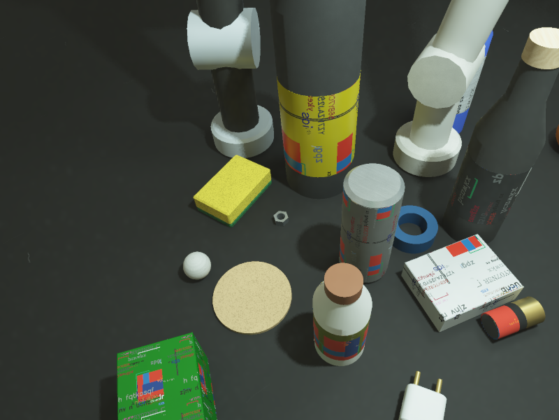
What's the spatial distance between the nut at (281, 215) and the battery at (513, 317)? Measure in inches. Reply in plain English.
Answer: The distance of the nut at (281, 215) from the battery at (513, 317) is about 10 inches.
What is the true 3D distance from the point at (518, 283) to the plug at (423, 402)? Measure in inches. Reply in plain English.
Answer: A string stretched from the point at (518, 283) to the plug at (423, 402) would measure 6 inches.
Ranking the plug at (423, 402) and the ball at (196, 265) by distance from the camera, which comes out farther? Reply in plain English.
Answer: Ranking the plug at (423, 402) and the ball at (196, 265) by depth, the farther comes out as the ball.
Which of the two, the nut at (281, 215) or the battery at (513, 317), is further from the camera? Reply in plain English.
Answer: Of the nut at (281, 215) and the battery at (513, 317), the more remote from the camera is the nut.
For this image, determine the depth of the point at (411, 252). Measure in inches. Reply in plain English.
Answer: Relative to the camera, the point at (411, 252) sits at a depth of 19 inches.
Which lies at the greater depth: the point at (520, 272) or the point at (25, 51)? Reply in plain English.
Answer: Comparing the point at (520, 272) with the point at (25, 51), the object at greater depth is the point at (25, 51).
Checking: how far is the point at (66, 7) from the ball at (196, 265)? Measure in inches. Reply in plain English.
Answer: The estimated distance from the ball at (196, 265) to the point at (66, 7) is 32 inches.
